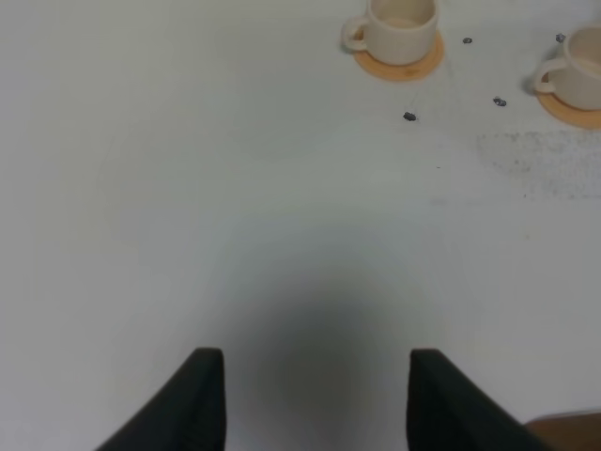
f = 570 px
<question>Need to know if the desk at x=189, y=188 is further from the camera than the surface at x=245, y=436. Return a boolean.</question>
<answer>true</answer>
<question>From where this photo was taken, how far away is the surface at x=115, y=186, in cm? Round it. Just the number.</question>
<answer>41</answer>
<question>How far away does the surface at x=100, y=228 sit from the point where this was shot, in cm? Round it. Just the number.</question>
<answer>39</answer>
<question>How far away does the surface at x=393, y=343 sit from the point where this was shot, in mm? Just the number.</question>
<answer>347</answer>
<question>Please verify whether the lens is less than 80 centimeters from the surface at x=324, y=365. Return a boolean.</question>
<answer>true</answer>
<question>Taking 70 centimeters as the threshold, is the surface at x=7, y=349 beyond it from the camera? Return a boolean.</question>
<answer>false</answer>
